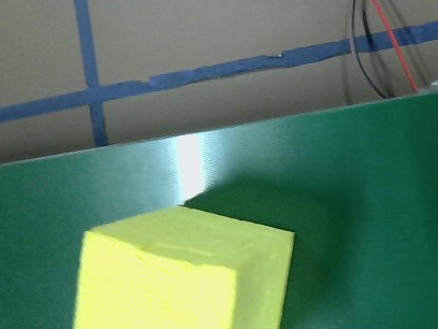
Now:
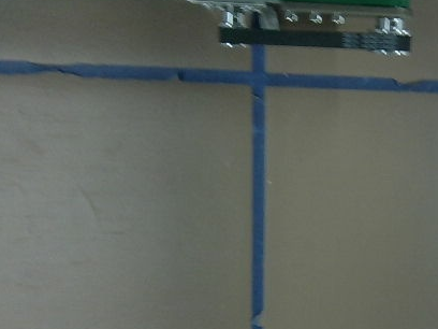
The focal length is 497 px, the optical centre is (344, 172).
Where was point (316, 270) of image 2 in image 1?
out of view
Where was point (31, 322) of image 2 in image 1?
out of view
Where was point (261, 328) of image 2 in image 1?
out of view
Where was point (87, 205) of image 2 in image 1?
out of view
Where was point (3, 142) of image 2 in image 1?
out of view
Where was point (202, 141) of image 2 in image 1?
out of view
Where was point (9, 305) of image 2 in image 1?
out of view
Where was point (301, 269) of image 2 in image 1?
out of view
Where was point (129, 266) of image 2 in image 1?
out of view
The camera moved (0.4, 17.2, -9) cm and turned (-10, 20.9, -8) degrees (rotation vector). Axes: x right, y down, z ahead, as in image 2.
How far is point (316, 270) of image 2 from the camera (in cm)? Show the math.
In image 1: out of view, so can't triangulate
Estimated depth ~ 43.8 cm
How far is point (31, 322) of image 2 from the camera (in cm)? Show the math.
In image 1: out of view, so can't triangulate
Estimated depth ~ 42.1 cm
